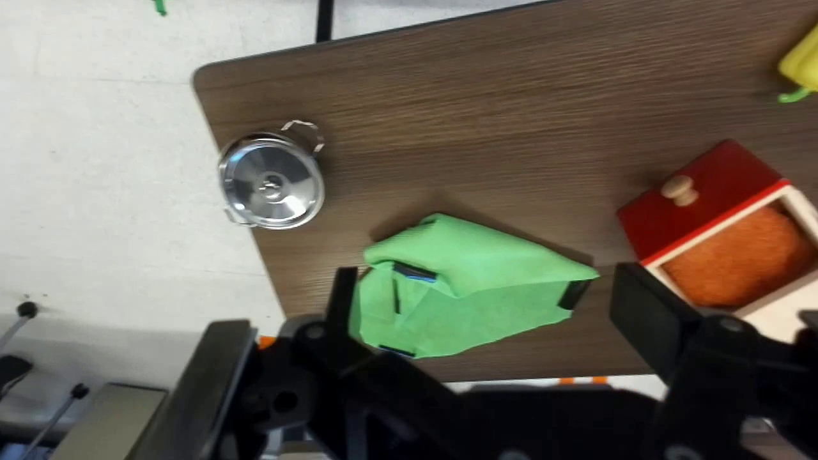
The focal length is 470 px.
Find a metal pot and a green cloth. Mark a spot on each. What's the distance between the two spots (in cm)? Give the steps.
Metal pot: at (271, 177), depth ≈ 46.3 cm
Green cloth: at (489, 299), depth ≈ 56.1 cm
Difference across the image ≈ 26.8 cm
Depth difference = 56.1 - 46.3 = 9.8 cm
Straight-line distance = √(difference across the image² + depth difference²) = √(26.8² + 9.8²) = 28.5 cm
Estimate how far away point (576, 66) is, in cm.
40.9
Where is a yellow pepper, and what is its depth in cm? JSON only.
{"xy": [799, 62], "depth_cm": 37.3}
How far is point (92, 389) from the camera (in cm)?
200.1
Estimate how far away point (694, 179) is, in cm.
42.1
